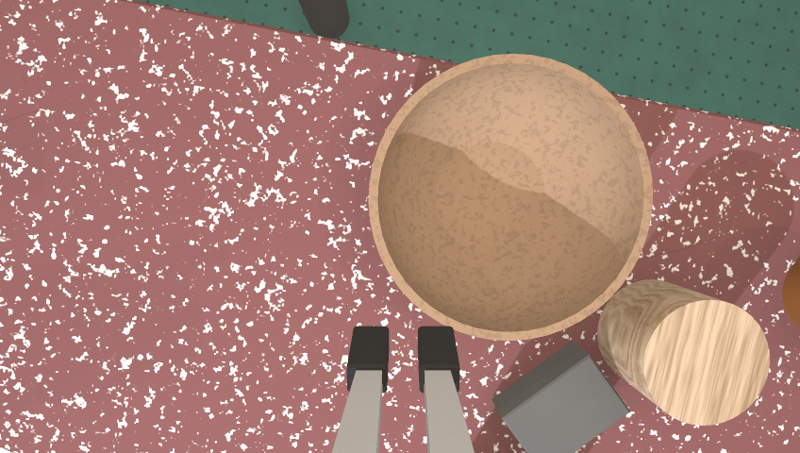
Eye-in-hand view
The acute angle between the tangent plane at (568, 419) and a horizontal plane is 0°.
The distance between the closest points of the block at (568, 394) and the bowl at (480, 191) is 30 millimetres.
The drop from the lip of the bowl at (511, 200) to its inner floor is 48 millimetres.
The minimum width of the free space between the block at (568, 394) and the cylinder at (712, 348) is 8 millimetres.
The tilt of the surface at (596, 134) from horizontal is 65°.
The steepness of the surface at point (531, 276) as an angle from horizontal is 41°.
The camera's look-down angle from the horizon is 85°.
